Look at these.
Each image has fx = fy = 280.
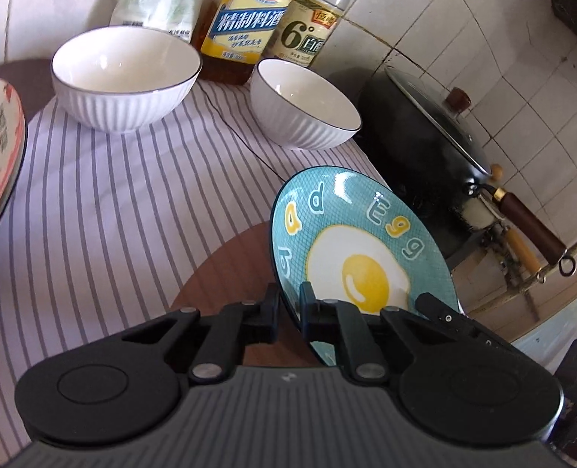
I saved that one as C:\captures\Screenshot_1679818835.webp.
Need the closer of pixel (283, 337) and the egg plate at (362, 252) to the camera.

Pixel (283, 337)

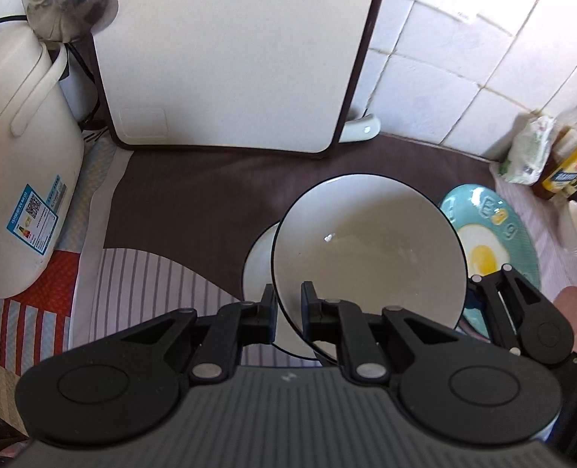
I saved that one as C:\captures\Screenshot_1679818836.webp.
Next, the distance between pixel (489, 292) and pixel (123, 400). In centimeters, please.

About 20.0 cm

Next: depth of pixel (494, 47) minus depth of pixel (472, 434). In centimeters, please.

About 18.3 cm

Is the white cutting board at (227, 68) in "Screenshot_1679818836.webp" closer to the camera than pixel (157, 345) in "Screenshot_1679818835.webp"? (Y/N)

N

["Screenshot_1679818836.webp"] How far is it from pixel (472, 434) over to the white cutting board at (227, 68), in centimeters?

About 29.2 cm

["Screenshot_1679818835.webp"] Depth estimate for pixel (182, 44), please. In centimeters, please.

About 18.7 cm

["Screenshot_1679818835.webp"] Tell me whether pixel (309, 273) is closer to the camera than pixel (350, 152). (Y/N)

Y

